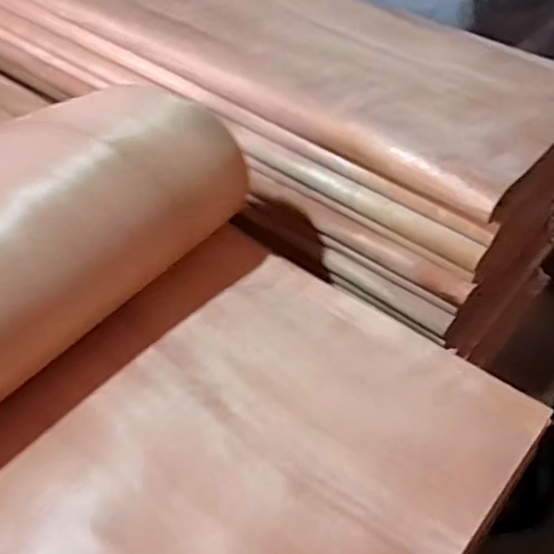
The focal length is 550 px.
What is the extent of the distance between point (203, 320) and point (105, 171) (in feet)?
0.763

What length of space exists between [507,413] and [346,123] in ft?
1.624

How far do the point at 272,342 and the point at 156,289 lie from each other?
20.6 cm

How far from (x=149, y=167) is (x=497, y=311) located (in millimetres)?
699

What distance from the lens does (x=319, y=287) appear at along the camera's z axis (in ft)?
2.778

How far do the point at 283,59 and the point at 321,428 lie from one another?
0.665 m

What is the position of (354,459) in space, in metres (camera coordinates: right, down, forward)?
(0.093, 0.219, 0.632)

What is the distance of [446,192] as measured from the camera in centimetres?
80.5

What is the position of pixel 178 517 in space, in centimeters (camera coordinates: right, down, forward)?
(-10.3, 25.5, 55.7)

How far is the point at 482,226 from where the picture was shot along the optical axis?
2.636ft

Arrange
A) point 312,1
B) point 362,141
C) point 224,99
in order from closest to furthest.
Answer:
point 362,141
point 224,99
point 312,1

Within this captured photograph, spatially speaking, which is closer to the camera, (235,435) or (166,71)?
(235,435)

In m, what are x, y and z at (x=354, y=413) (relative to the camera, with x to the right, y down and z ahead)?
(0.099, 0.176, 0.681)

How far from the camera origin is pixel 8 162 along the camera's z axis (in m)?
0.695

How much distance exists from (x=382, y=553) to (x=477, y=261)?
468mm

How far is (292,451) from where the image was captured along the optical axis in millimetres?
635

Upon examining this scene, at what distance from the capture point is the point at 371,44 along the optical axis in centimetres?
107.2

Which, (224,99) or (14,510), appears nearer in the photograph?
(14,510)

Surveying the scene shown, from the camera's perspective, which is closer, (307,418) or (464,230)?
(307,418)

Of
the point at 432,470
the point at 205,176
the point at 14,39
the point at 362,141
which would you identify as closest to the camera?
the point at 432,470

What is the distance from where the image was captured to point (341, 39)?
1.077 meters

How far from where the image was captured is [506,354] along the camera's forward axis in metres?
1.352

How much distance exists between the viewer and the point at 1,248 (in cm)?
61.2
